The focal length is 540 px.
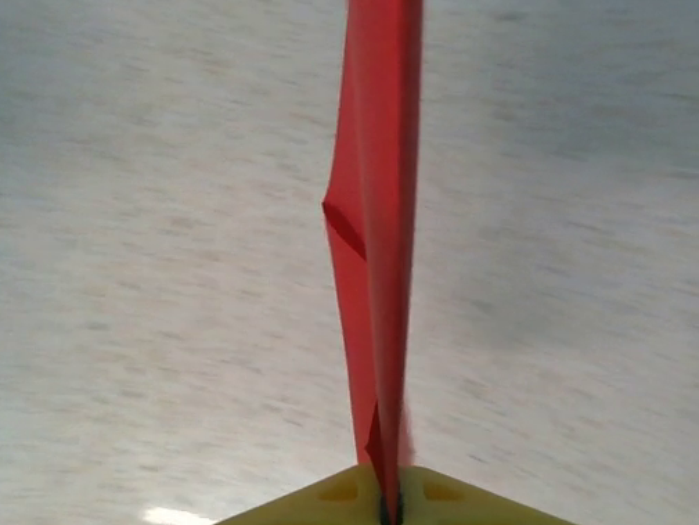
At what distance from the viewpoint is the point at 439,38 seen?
0.247 meters

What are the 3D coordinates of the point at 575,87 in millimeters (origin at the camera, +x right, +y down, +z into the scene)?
(99, -76, 234)

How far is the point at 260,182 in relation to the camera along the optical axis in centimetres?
26.1

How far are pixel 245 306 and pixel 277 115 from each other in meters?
0.091

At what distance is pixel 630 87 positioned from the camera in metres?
0.230

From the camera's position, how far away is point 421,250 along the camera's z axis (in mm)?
244

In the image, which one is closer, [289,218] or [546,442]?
[546,442]

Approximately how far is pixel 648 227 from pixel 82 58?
28.1cm

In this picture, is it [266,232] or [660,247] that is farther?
[266,232]

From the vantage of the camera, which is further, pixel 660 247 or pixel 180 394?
pixel 180 394

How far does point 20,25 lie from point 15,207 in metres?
0.092

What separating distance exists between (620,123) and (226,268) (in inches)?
7.47

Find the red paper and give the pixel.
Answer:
[378, 230]

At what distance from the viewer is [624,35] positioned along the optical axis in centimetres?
23.1

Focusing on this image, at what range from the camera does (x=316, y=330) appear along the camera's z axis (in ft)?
0.830

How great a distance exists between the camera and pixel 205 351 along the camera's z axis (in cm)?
26.3

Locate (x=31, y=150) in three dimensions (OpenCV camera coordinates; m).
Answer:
(-0.161, -0.056, 0.285)

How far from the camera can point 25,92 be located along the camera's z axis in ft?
0.942
